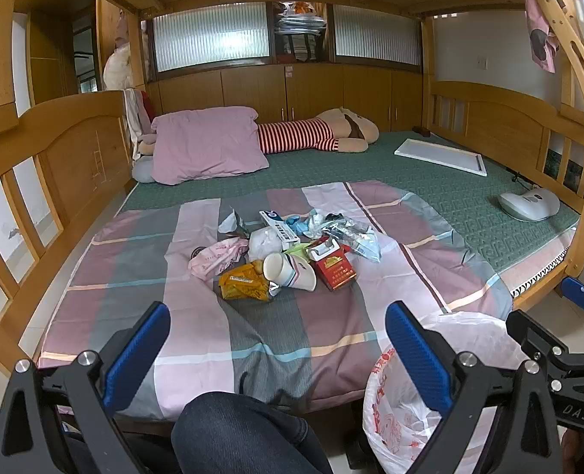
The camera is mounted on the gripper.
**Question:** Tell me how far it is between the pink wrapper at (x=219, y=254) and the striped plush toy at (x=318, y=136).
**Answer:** About 96.1 cm.

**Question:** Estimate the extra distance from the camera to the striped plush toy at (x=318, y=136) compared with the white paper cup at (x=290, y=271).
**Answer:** About 81.8 cm.

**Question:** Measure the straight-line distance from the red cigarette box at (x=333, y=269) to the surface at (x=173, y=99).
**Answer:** About 143.4 cm.

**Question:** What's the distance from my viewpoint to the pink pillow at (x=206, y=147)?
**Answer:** About 102.1 cm.

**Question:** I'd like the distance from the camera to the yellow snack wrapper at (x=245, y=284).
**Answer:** About 42.2 cm.

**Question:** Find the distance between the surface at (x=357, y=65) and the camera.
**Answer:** About 142.2 cm.

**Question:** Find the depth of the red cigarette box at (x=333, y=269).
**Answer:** About 48.6 cm.

